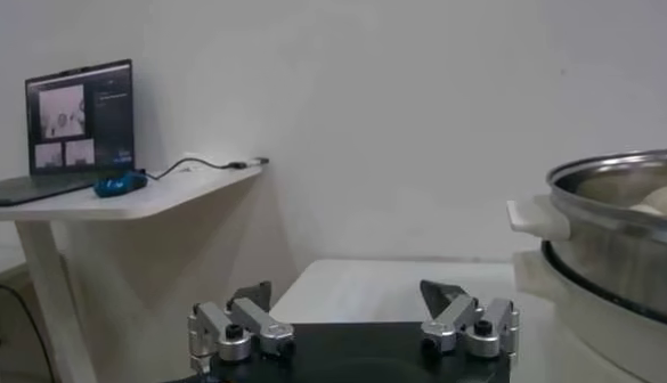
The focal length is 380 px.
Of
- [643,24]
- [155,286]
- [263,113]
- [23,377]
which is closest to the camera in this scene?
[643,24]

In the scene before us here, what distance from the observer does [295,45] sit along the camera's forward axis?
0.723m

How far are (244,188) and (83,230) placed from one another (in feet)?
1.813

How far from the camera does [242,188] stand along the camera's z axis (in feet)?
2.730

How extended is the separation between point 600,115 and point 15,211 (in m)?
0.922

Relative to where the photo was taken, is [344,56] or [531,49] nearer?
[531,49]

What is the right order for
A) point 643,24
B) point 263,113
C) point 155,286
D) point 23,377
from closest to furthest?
point 643,24
point 263,113
point 155,286
point 23,377

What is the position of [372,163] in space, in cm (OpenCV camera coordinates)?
(7.4, -5.4, 72.6)

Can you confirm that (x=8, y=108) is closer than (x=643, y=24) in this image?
No

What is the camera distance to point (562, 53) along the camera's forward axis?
58.6 cm

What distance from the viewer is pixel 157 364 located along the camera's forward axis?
3.468 ft

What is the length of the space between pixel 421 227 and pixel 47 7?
1.021 metres

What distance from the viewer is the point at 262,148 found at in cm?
79.4

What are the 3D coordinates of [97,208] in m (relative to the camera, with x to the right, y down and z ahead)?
(-0.328, 0.023, 0.510)

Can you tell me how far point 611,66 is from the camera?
57.0 cm

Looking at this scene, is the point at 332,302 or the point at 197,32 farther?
the point at 197,32

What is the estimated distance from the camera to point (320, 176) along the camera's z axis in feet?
2.512

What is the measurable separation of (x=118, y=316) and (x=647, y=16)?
1.344 m

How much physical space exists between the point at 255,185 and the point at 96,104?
435 millimetres

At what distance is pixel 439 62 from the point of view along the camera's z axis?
0.647 m

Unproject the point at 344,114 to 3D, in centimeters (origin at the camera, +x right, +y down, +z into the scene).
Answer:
(2.1, -14.7, 72.1)

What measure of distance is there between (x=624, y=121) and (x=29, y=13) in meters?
1.299

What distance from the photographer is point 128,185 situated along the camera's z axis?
591 mm
